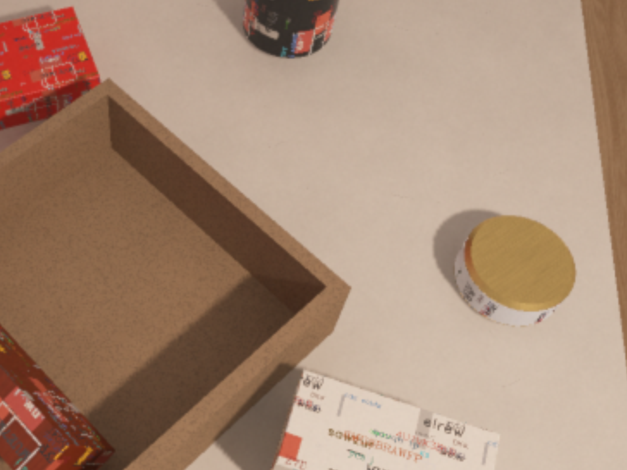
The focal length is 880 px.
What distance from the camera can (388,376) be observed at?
68.2cm

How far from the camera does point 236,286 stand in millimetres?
697

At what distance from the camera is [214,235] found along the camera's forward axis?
27.84 inches

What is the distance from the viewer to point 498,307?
69.8cm

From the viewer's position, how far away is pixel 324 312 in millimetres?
617

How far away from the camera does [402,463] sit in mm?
573

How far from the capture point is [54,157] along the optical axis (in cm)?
68.5

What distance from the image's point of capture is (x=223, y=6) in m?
0.85
